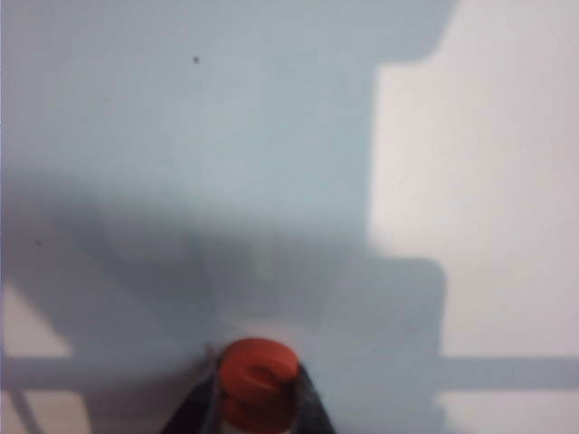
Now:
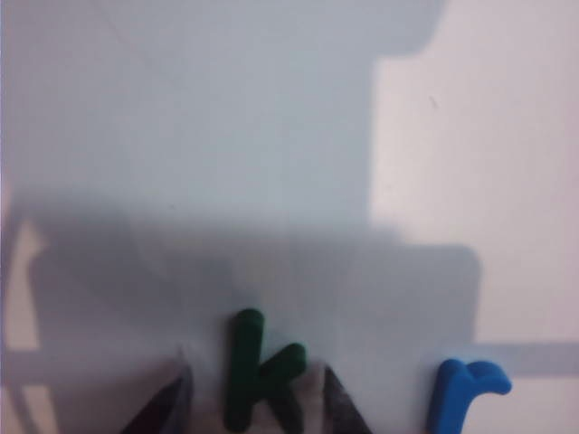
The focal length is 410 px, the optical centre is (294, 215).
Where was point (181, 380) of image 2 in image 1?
on the gripper
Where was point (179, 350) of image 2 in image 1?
moved
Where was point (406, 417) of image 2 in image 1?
out of view
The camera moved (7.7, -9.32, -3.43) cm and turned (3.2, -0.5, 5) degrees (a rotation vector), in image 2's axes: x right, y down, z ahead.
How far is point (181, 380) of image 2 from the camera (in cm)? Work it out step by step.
Same point in image 1: it moves with the camera, so can't triangulate
Depth by eye ≈ 8.8 cm
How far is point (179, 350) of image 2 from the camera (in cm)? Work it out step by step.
Same point in image 1: it moved, so can't triangulate
Depth by eye ≈ 10.3 cm
